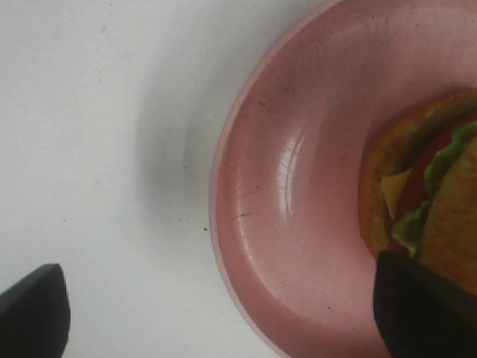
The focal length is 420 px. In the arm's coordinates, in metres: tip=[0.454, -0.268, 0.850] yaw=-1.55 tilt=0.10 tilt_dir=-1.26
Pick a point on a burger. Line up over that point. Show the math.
Burger: pixel (420, 195)
Spot straight below the gripper: (191, 176)
Error right in the picture ≈ 0.091 m
Error up in the picture ≈ 0.006 m, ignoring height (the point only appears below the landing spot because of the viewpoint)
Picture right, in the arm's axes = (cos(yaw), sin(yaw)) = (cos(-1.55), sin(-1.55)) = (0.021, -1.000)
Picture up, in the arm's axes = (-sin(yaw), cos(yaw)) = (1.000, 0.021)
Move = error right × picture right + error up × picture up = 0.091 × (0.021, -1.000) + 0.006 × (1.000, 0.021) = (0.008, -0.091) m
New position = tip + move = (0.454, -0.268) + (0.008, -0.091) = (0.462, -0.359) m
Length of the move = √(0.008² + (-0.091)²) = 0.091 m
Lined up to begin with (within 0.02 m)? 0.091 ≥ 0.02, so no
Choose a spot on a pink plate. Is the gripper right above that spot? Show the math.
Pink plate: pixel (375, 52)
Spot straight below the gripper: (191, 176)
Error right in the picture ≈ 0.084 m
Error up in the picture ≈ 0.060 m
Picture right, in the arm's axes = (cos(yaw), sin(yaw)) = (cos(-1.55), sin(-1.55)) = (0.021, -1.000)
Picture up, in the arm's axes = (-sin(yaw), cos(yaw)) = (1.000, 0.021)
Move = error right × picture right + error up × picture up = 0.084 × (0.021, -1.000) + 0.060 × (1.000, 0.021) = (0.062, -0.083) m
New position = tip + move = (0.454, -0.268) + (0.062, -0.083) = (0.516, -0.351) m
Length of the move = √(0.062² + (-0.083)²) = 0.104 m
Lined up (within 0.02 m)? 0.104 ≥ 0.02, so no
